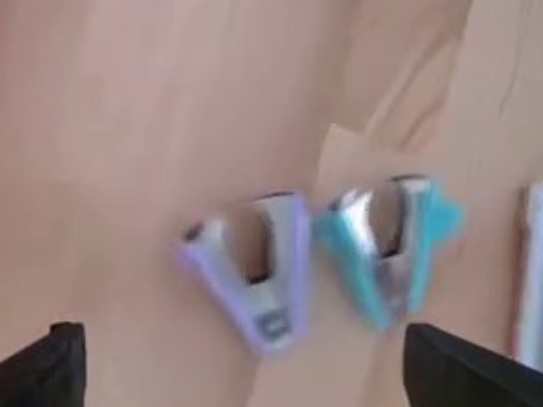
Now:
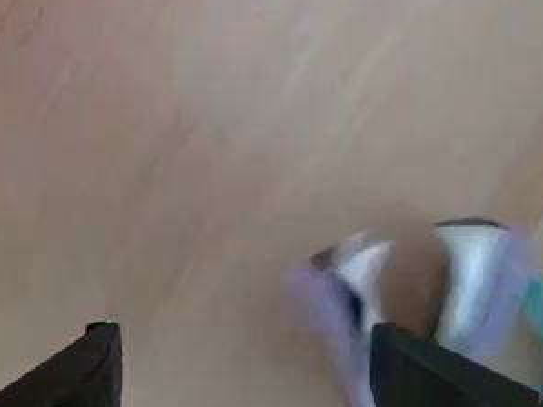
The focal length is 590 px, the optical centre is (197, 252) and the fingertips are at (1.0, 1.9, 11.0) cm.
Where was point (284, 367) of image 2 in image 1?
[186, 307]
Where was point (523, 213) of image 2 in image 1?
[300, 180]
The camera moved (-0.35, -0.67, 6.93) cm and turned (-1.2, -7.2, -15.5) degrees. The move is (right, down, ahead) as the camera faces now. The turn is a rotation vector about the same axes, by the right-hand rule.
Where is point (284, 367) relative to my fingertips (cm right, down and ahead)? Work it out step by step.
In image 1: (186, 307)
Lens distortion: small
With the camera's turn undone = (186, 307) rotated by (1.2, 7.2, 15.5) degrees = (247, 300)
Parallax in y = 300 − 367 = -67 px
Pixels from centre = 300 − 252 = 48 px
Depth = (focal length × move down − pixels from centre × move ahead) ÷ parallax = (590 × (-0.67) − 48 × 6.93) ÷ (-67) = (-395.3 − 332.64) ÷ (-67) = -727.94 ÷ (-67) = 10.9 cm
Right of the camera = (x − centre x) × depth ÷ focal length = (284 − 197) × 10.9 ÷ 590 = 1.6 cm
Down from the camera = (y − centre y) × depth ÷ focal length = (367 − 252) × 10.9 ÷ 590 = 2.1 cm
Offset = (right, down, depth) − fingertips = (1.6, 2.1, 10.9) − (1.0, 1.9, 11.0) = (0.6, 0.2, -0.1) cm
Between the fingers? yes
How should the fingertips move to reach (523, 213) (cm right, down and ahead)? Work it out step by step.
In image 1: (300, 180)
Lens distortion: small
With the camera's turn undone = (300, 180) rotated by (1.2, 7.2, 15.5) degrees = (396, 206)
Parallax in x = 396 − 523 = -127 px
Pixels from centre = 396 − 197 = 199 px
Depth = (focal length × move right − pixels from centre × move ahead) ÷ parallax = (590 × (-0.35) − 199 × 6.93) ÷ (-127) = (-206.5 − 1379.07) ÷ (-127) = -1585.57 ÷ (-127) = 12.5 cm
Right of the camera = (x − centre x) × depth ÷ focal length = (523 − 197) × 12.5 ÷ 590 = 6.9 cm
Down from the camera = (y − centre y) × depth ÷ focal length = (213 − 252) × 12.5 ÷ 590 = -0.8 cm
Offset = (right, down, depth) − fingertips = (6.9, -0.8, 12.5) − (1.0, 1.9, 11.0) = (5.9, -2.7, 1.5) cm
Between the fingers? no
